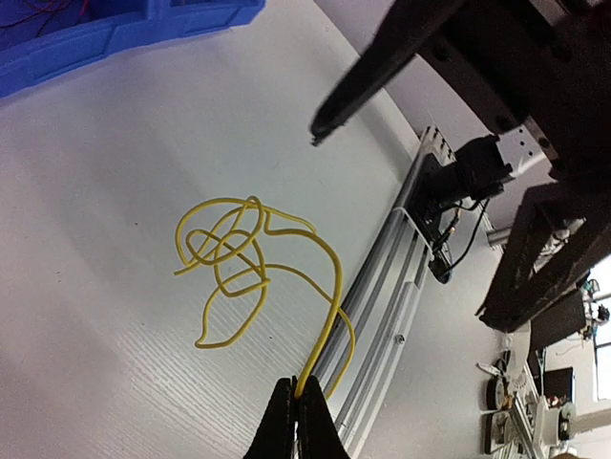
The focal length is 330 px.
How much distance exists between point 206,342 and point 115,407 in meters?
0.083

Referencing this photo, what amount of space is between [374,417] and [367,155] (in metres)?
0.335

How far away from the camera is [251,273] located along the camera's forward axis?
26.6 centimetres

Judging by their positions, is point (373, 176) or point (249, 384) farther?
point (373, 176)

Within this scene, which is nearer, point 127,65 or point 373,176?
point 127,65

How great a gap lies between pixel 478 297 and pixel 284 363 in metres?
0.461

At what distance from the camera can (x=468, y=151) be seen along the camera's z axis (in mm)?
419

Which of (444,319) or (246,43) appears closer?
(246,43)

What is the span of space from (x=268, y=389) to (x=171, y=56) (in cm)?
31.9

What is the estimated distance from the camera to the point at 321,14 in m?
0.531

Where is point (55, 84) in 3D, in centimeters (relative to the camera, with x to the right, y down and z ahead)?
(-19.3, -11.2, 19.5)

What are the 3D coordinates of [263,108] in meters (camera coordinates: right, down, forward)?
(-0.035, -0.126, 0.340)

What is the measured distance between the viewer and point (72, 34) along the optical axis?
159 mm

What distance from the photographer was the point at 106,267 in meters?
0.192

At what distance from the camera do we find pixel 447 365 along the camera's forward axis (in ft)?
1.321

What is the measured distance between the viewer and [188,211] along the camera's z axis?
246mm

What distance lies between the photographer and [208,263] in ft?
0.766
